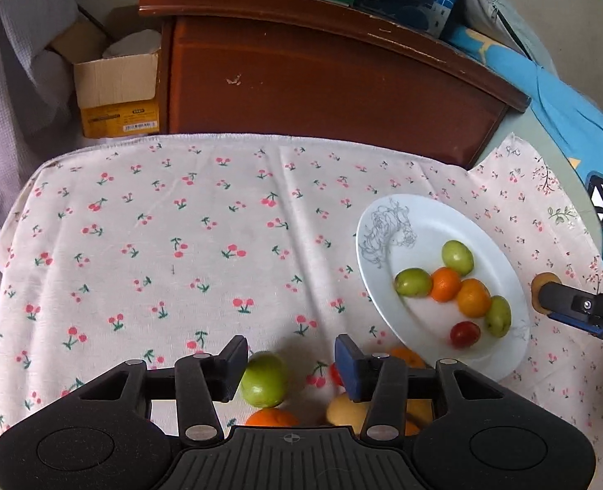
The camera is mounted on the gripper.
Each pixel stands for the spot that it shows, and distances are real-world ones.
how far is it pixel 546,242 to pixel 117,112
Close to 63.9cm.

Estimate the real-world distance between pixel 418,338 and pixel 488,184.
Close to 33.3cm.

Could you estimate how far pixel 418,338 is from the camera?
The camera is 20.8cm from pixel 418,338.

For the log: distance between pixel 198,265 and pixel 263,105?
About 18.9cm.

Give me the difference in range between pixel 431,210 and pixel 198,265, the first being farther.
Looks like 10.5cm.

